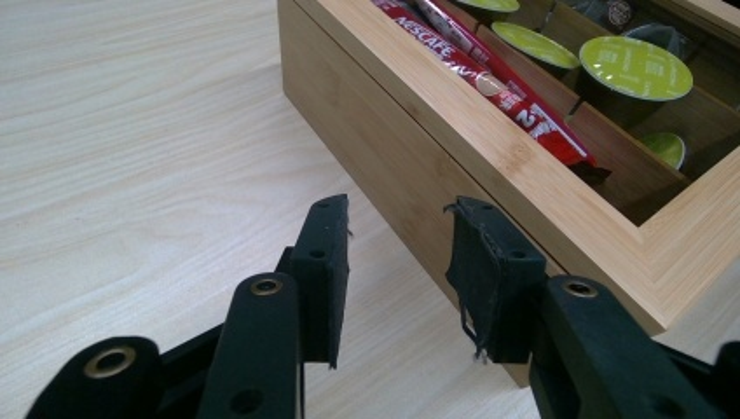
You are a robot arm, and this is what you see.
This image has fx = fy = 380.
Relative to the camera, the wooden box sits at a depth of 158 mm.
